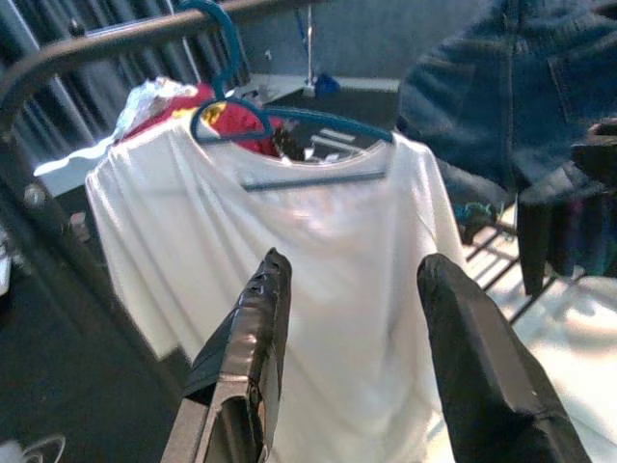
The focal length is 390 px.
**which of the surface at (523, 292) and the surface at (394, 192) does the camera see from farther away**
surface at (523, 292)

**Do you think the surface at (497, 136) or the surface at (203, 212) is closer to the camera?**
surface at (203, 212)

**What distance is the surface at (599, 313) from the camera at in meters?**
1.082

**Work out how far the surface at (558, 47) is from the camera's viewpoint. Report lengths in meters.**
0.577

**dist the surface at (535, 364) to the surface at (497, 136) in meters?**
0.664

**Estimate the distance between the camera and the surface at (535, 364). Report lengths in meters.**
0.068

